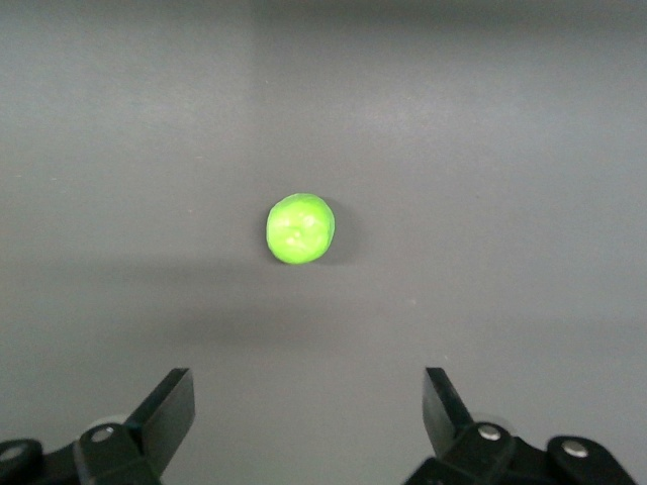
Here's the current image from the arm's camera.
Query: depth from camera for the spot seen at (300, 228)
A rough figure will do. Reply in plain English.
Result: Along the camera's viewing axis, the spot seen at (300, 228) is 39 centimetres out.
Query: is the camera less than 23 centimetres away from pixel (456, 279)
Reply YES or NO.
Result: NO.
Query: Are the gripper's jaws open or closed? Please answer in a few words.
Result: The jaws are open.
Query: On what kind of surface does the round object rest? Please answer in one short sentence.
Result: It rests on a plain, smooth grey surface.
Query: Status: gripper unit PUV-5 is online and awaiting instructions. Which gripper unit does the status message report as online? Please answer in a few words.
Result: Unit PUV-5
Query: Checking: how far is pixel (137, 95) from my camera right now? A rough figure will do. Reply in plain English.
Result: The camera sees pixel (137, 95) at a depth of 43 centimetres.
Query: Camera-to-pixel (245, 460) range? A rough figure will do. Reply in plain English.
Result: In camera coordinates, pixel (245, 460) has a depth of 51 centimetres.
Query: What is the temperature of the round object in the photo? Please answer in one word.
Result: Unknown
